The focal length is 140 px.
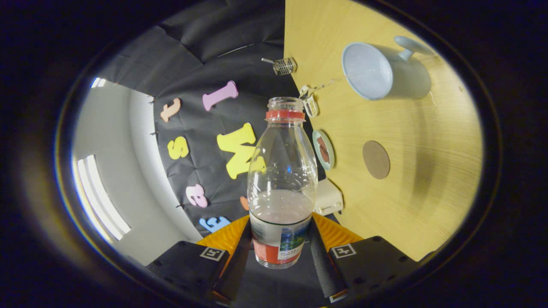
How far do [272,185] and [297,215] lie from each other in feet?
0.11

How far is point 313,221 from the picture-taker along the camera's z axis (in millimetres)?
114

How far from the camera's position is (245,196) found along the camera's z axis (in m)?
0.98

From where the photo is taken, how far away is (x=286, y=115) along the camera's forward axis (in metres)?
0.09

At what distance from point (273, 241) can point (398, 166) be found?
25.3 cm

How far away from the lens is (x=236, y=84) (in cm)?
81.5

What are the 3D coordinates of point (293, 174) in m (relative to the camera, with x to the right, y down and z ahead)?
(0.011, 0.011, 0.094)

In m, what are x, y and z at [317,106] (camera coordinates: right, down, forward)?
(0.155, -0.239, 0.500)

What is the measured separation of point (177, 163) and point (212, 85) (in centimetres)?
84.9

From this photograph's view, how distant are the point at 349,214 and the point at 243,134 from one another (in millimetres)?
791

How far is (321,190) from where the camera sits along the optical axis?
0.58 metres

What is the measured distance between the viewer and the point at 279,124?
97 millimetres

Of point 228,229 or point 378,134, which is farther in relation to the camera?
point 378,134

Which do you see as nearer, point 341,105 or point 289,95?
point 341,105

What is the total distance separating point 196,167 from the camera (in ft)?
3.39

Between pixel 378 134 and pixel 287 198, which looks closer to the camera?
pixel 287 198

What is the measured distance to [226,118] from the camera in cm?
88.0

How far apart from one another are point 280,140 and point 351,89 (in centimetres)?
28.7

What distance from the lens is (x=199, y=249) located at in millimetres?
60

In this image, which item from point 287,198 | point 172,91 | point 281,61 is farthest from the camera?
point 172,91

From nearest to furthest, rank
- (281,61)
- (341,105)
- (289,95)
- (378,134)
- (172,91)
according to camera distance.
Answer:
(378,134)
(341,105)
(281,61)
(289,95)
(172,91)

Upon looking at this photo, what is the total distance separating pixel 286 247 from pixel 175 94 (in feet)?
4.93

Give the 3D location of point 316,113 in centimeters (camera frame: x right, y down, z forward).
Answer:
(15.4, -21.0, 51.8)
